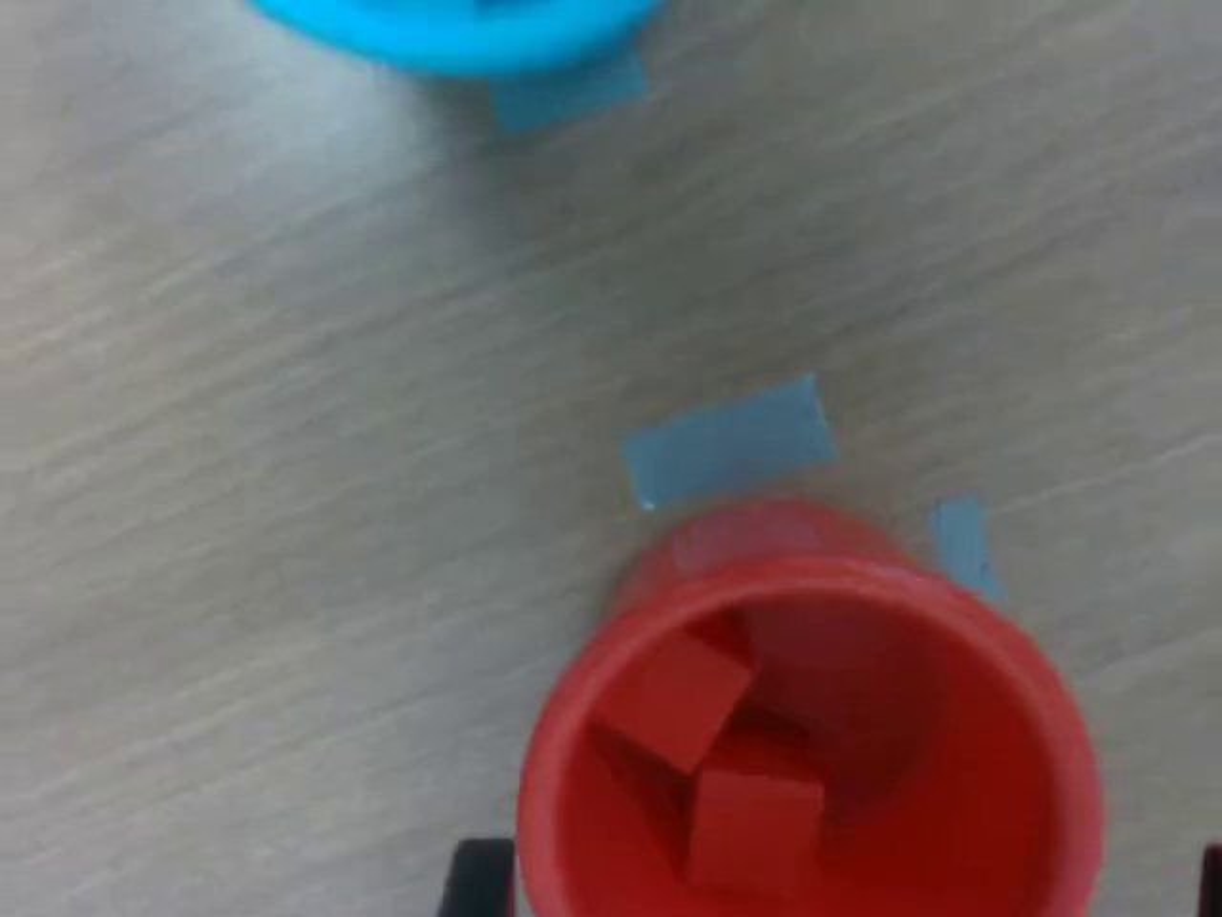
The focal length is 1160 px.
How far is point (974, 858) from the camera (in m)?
0.22
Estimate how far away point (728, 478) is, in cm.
25.4
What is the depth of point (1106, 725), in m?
0.26
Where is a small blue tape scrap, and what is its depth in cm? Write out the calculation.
Pixel: (732, 447)
Endpoints: (630, 478), (823, 418)
Size in pixels = sqrt((823 - 630)^2 + (478 - 418)^2) = 202 px
Actual size ≈ 4.4 cm
Depth = focal length * actual size / size in pixels = 1160 * 4.4 / 202 = 25.3 cm
